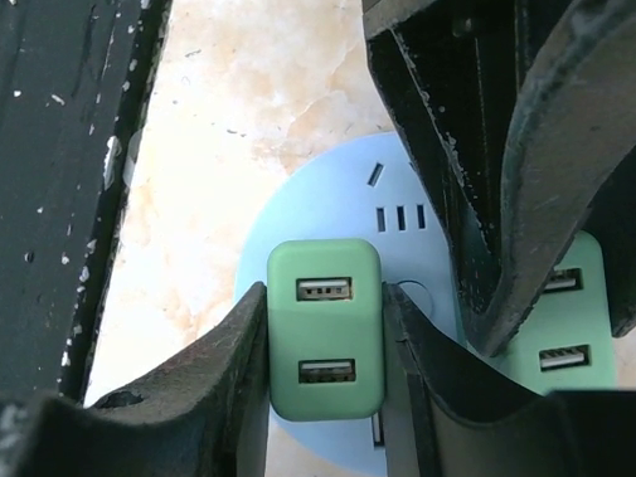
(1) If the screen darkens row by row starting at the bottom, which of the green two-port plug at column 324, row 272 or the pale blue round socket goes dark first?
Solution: The green two-port plug
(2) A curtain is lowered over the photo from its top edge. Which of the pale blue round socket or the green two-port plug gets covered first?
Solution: The pale blue round socket
